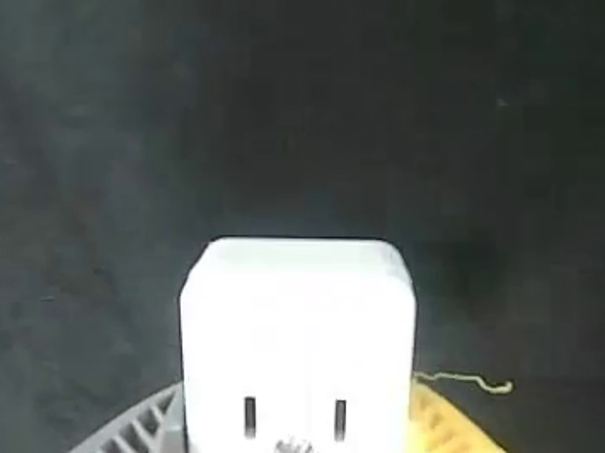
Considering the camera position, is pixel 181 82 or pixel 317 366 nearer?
pixel 317 366

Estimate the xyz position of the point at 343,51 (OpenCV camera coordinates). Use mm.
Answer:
(8, -34, 155)

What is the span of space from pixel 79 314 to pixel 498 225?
0.095 m

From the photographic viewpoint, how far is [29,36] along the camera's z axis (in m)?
0.160

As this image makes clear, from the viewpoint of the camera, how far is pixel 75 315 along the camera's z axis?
0.573ft

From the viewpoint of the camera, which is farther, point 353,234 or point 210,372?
point 353,234

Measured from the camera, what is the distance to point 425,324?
0.167 meters

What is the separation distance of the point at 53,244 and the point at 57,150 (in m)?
0.021

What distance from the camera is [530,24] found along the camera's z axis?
0.496 ft

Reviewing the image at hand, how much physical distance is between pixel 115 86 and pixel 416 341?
0.274 ft

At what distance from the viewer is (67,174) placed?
0.166 meters

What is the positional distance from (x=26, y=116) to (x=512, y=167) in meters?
0.101

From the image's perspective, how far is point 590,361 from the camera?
16.3cm

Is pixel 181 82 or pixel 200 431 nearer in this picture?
pixel 200 431

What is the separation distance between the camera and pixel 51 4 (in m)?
0.158

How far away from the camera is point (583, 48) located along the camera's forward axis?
0.151 metres

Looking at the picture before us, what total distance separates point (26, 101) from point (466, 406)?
0.115 metres

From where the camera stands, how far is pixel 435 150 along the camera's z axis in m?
0.157

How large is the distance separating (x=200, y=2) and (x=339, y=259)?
0.065 metres

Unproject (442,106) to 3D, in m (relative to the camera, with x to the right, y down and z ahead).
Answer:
(0.027, -0.023, 0.155)

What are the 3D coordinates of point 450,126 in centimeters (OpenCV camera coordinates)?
(2.9, -1.9, 15.6)
